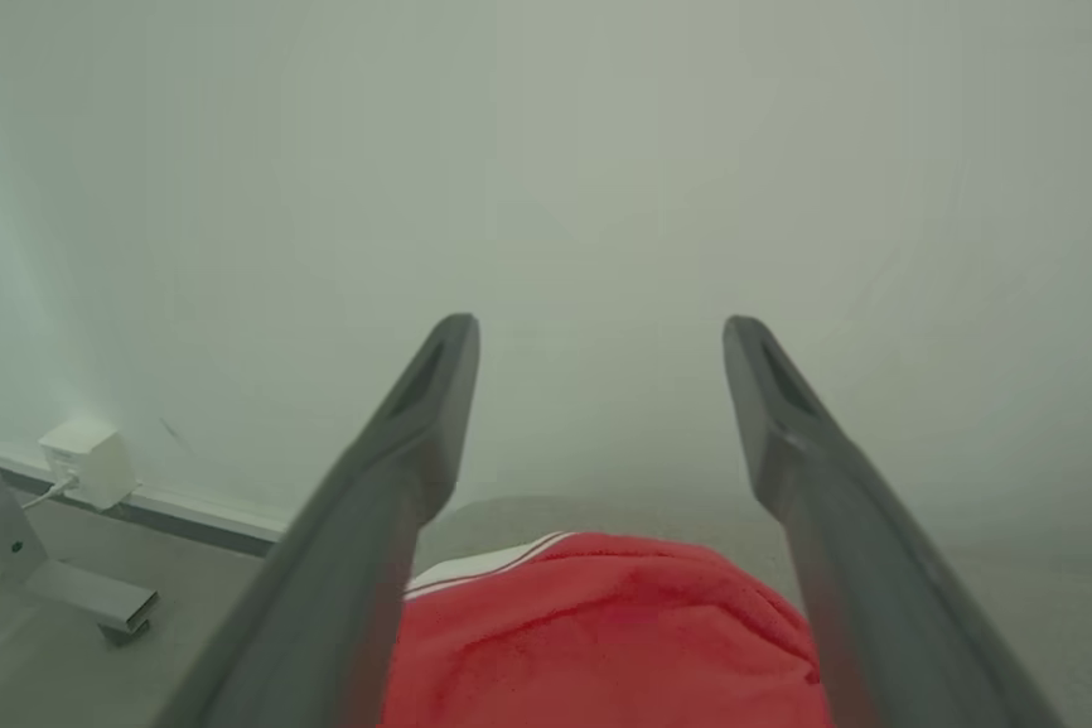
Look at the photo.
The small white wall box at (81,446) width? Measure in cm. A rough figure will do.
about 10 centimeters
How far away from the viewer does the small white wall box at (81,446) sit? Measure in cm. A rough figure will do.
about 71 centimeters
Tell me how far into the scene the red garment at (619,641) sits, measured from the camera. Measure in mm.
about 253 millimeters
